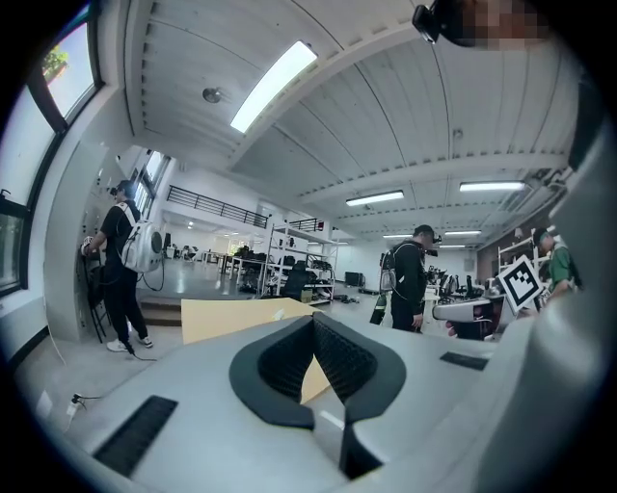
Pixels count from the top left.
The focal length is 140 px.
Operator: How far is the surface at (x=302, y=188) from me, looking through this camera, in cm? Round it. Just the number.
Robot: 326
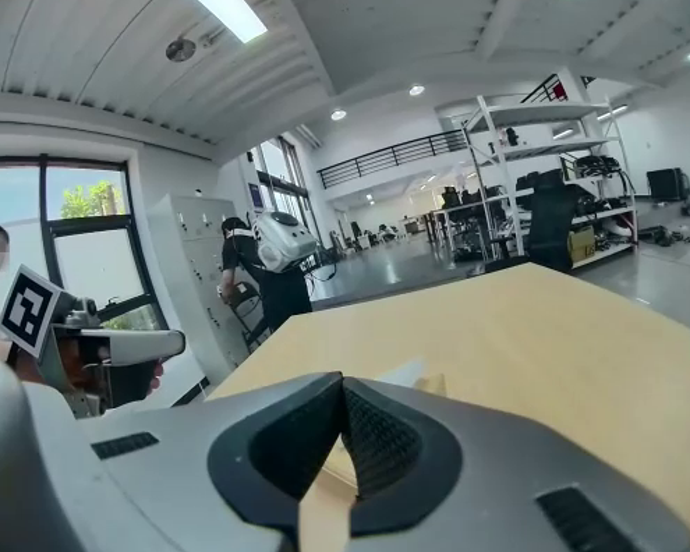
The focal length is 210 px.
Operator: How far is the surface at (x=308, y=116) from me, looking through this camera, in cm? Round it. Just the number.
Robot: 215
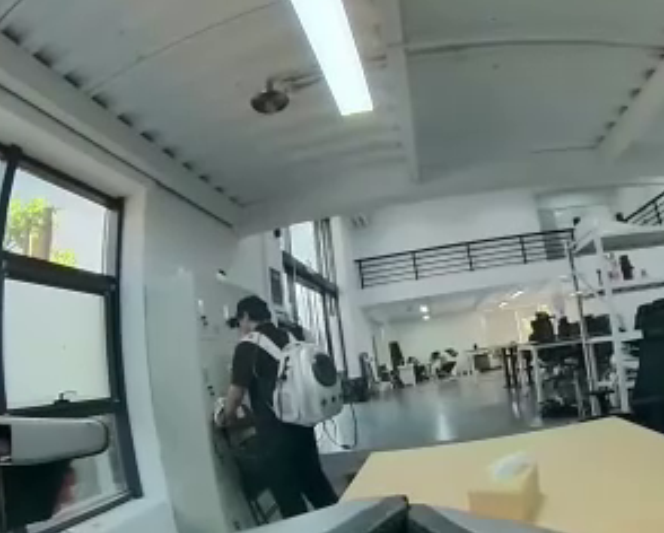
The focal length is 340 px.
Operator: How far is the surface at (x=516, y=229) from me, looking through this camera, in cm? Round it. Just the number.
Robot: 482
